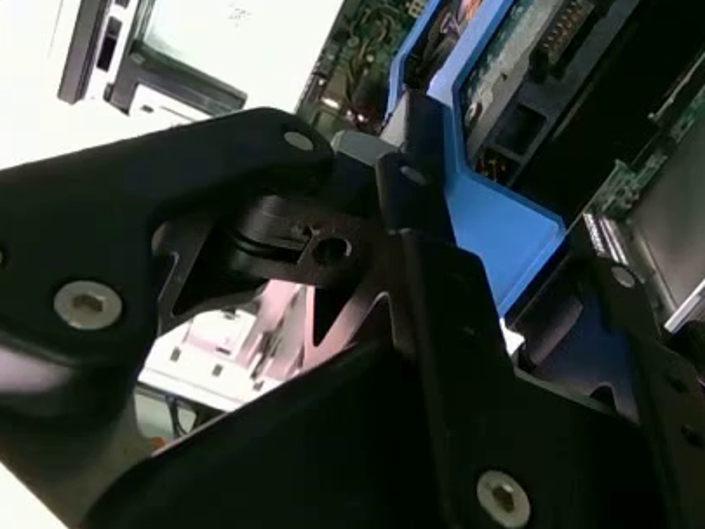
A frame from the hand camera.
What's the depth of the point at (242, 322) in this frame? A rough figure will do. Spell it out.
Sixty centimetres
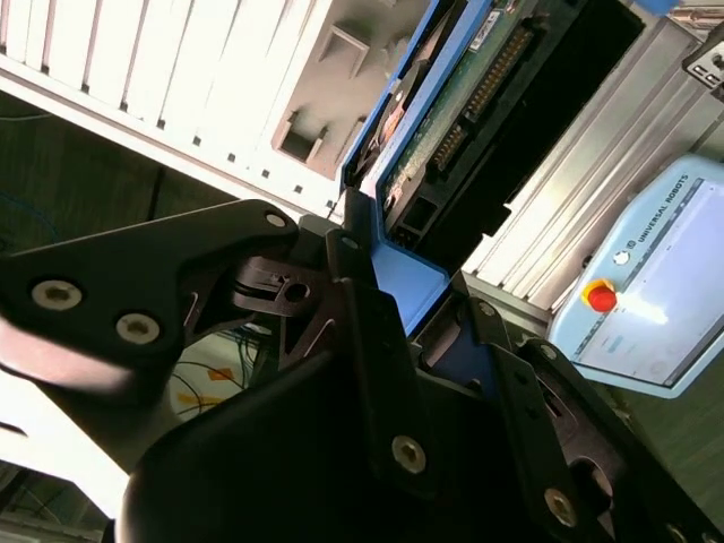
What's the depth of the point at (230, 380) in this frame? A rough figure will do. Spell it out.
One hundred fifty-seven centimetres
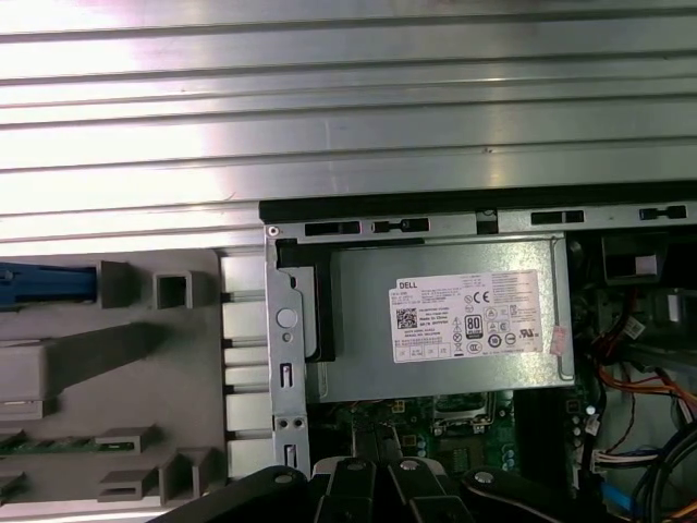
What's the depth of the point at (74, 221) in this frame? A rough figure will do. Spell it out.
Thirty-seven centimetres
